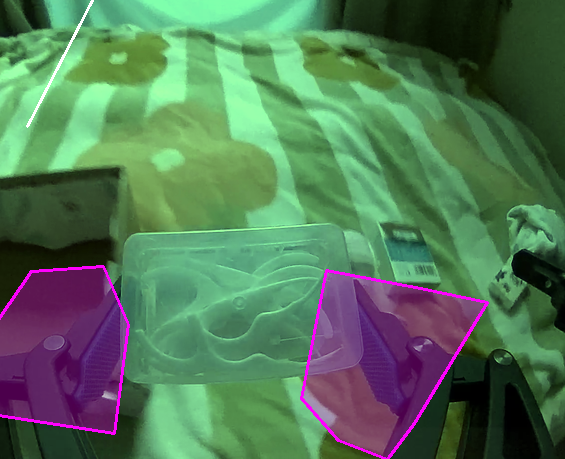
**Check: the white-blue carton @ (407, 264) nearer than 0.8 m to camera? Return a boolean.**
true

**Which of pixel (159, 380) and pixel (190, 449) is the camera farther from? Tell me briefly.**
Pixel (190, 449) is the farther one.

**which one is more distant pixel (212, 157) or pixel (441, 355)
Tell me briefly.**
That would be pixel (212, 157).

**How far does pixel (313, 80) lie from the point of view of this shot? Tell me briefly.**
Close to 0.621 m.

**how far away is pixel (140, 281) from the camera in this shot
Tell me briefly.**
The camera is 0.100 m from pixel (140, 281).

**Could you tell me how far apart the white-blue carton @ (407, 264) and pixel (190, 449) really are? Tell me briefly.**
~0.294 m

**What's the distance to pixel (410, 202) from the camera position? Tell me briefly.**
0.421 m or so.

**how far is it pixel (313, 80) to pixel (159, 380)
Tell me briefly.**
approx 0.661 m

